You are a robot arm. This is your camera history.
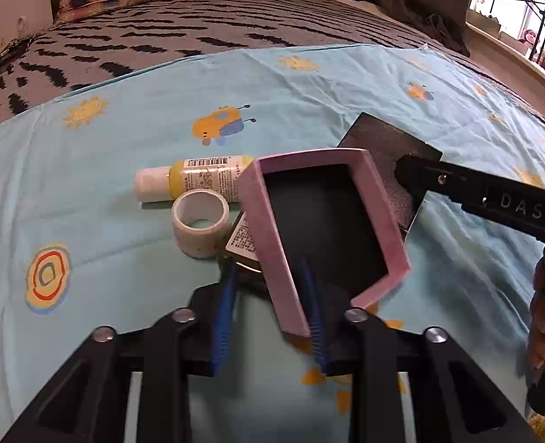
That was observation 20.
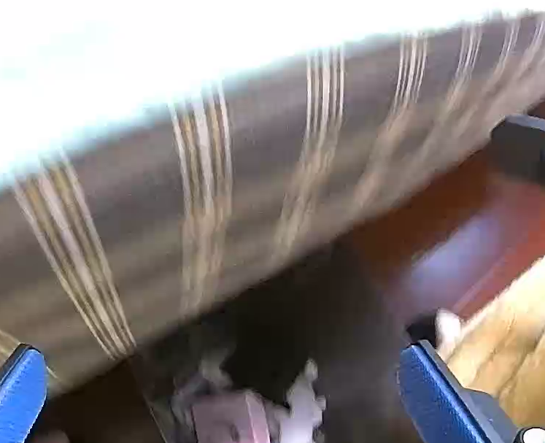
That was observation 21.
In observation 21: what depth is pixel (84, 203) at Its depth is about 100 millimetres.
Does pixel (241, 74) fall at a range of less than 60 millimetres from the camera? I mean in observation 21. no
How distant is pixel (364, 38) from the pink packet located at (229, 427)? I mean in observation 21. That's roughly 398 millimetres.
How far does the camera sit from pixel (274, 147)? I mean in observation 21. 131 millimetres, roughly.
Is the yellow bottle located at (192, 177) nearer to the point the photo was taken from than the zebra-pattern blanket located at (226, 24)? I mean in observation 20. yes
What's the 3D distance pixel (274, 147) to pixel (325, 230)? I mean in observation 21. Estimated: 103 millimetres.
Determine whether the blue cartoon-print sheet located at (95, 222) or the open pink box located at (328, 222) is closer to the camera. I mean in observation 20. The open pink box is closest.
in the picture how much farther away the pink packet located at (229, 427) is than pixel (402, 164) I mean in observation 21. It's 203 millimetres deeper.
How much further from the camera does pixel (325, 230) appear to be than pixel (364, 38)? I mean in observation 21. Just about 107 millimetres.
